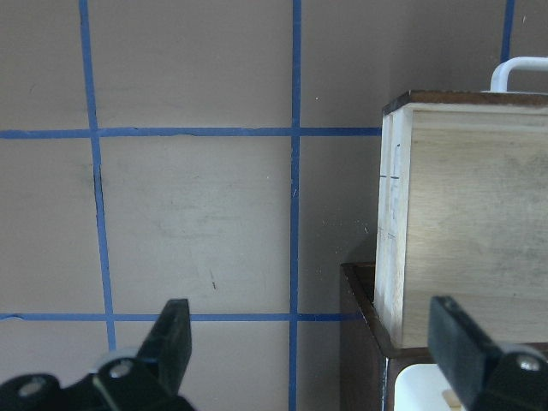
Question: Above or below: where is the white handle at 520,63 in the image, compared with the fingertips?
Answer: above

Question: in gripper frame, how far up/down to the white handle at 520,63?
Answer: 4.6 in up

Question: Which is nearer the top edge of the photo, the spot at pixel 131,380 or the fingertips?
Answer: the fingertips

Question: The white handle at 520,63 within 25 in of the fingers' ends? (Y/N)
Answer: Y

